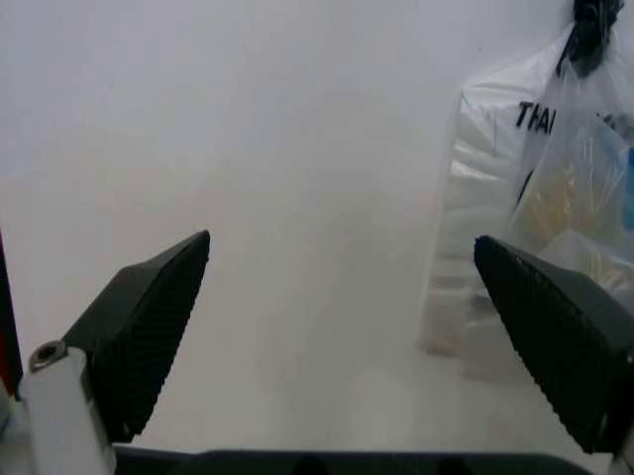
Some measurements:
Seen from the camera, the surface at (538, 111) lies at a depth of forty centimetres.
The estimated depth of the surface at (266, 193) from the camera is forty-five centimetres.
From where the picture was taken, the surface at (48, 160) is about forty-five centimetres away.
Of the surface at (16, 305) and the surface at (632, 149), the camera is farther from the surface at (16, 305).
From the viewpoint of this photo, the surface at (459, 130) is forty-one centimetres away.
